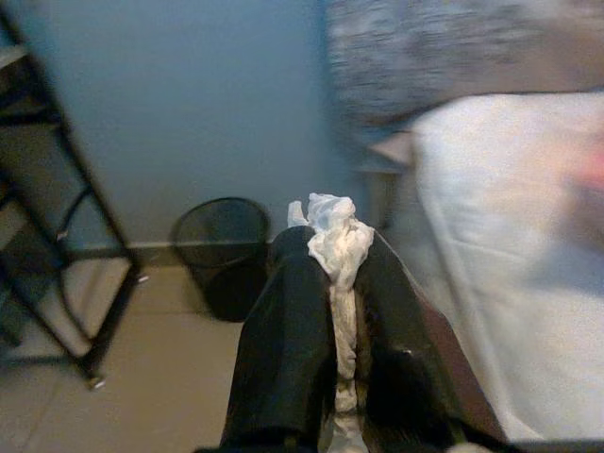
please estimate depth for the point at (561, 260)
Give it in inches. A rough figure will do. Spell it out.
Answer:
fourteen inches
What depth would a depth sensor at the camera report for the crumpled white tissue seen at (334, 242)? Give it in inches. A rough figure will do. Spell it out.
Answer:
three inches
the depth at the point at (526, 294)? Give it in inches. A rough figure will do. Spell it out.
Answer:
fourteen inches
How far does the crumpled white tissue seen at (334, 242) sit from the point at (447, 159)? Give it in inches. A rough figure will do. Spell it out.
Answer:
nineteen inches
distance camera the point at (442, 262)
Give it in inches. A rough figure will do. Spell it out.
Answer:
eighteen inches
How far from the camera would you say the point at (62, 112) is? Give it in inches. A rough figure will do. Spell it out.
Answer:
thirty-four inches
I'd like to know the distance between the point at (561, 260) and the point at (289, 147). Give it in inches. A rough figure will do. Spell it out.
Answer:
twenty-four inches
